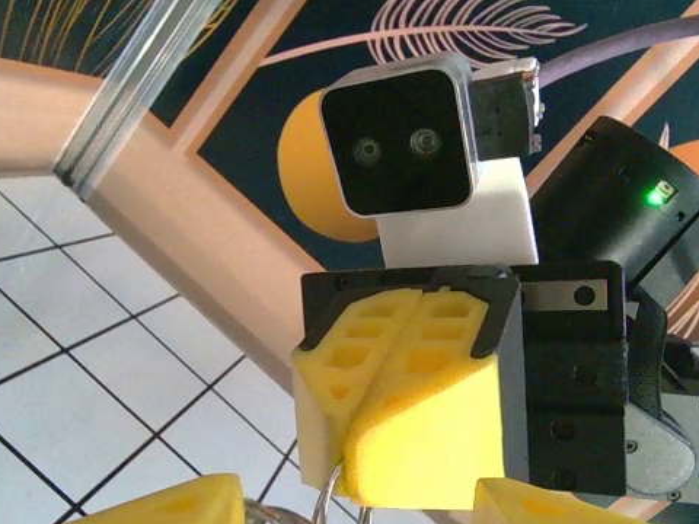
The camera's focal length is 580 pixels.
<question>Is pixel (111, 227) or pixel (472, 125) the nearer one?</question>
<answer>pixel (472, 125)</answer>
<question>What depth would a depth sensor at the camera report for pixel (37, 8)? Answer in m. Roughly is fine.</question>
<answer>0.51 m</answer>
<question>Judging from the image, how far is pixel (111, 227) from pixel (152, 169)? Answer in m. Roughly is fine.</question>
<answer>0.09 m</answer>
<question>Does pixel (615, 361) or pixel (152, 169) sit farther from the camera?</question>
<answer>pixel (152, 169)</answer>
<question>Find the real distance, not the image one, between pixel (28, 217) and pixel (255, 334). Answer in m. Roughly is fine.</question>
<answer>0.29 m</answer>
<question>Pixel (28, 217) is how far from the camera? Answer in m. Roughly is fine.</question>
<answer>0.56 m</answer>
<question>Please report the distance between the lens and pixel (255, 334). Answer in m. Roughly is fine.</question>
<answer>0.73 m</answer>
